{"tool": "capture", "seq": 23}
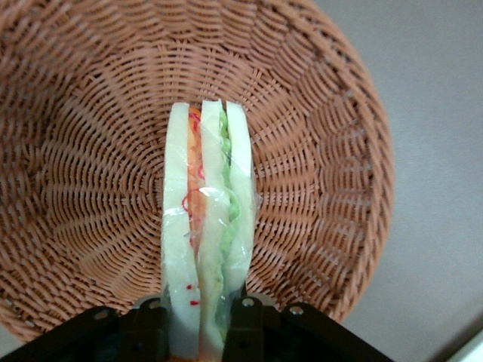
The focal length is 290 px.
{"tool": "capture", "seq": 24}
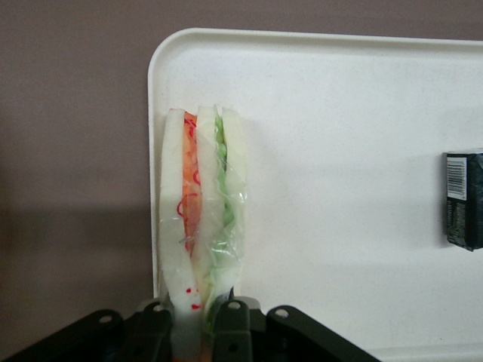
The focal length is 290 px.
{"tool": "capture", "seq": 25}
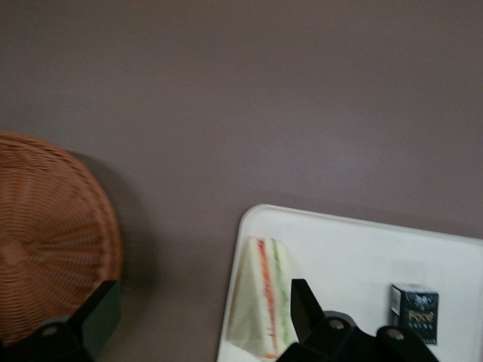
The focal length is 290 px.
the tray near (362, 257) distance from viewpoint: 40.7 centimeters
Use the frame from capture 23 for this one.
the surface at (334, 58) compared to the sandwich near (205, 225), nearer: the sandwich near (205, 225)
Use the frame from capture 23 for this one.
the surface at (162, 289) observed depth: 13.3 centimeters
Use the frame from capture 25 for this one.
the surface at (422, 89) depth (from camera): 41.9 centimeters
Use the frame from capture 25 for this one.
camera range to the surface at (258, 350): 39.6 centimeters
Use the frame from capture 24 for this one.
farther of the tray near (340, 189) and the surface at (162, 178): the tray near (340, 189)
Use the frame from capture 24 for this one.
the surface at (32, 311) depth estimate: 22.0 centimeters
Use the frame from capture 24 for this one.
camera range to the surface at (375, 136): 22.7 centimeters
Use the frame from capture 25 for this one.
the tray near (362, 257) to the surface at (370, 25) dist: 33.0 centimeters
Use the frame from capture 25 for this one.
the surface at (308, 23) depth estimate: 41.2 centimeters
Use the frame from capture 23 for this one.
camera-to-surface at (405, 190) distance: 23.9 centimeters
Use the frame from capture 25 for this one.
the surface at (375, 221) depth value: 41.0 centimeters
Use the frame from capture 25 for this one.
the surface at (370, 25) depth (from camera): 41.8 centimeters
